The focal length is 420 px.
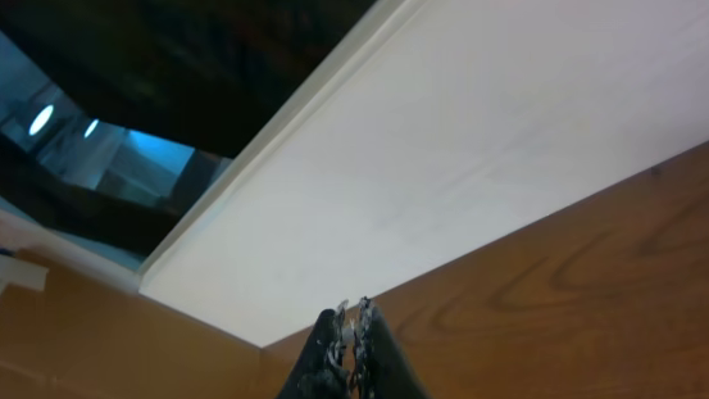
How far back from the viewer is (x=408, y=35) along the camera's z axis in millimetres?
448

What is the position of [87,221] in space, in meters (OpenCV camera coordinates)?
(-0.618, 0.050, 0.936)

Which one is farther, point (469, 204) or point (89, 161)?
point (89, 161)

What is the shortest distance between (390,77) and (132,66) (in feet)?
3.354

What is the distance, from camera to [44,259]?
89.0 centimetres

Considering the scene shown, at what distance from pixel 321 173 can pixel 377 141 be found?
0.344ft

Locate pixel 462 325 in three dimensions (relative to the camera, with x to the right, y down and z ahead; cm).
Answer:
(16.0, 18.8, 62.7)

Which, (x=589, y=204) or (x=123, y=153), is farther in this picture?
(x=123, y=153)

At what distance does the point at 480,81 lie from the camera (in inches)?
18.78

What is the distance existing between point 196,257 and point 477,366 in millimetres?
560

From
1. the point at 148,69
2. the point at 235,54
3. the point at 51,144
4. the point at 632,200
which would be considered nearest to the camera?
the point at 632,200

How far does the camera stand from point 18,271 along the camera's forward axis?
849 mm

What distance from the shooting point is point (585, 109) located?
48.5cm

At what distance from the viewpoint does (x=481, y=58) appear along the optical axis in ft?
1.499

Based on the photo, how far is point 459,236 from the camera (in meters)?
0.670

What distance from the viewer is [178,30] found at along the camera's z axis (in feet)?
4.529

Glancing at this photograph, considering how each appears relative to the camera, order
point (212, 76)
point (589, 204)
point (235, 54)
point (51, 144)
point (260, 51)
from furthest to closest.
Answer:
point (260, 51), point (235, 54), point (212, 76), point (51, 144), point (589, 204)

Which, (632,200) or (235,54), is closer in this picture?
(632,200)

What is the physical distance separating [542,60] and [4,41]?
0.877m

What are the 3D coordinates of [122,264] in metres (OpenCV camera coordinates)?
(-0.571, 0.161, 1.000)

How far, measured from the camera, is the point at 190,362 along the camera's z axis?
989mm

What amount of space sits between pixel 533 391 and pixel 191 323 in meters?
0.832

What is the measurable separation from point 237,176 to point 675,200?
0.572 metres
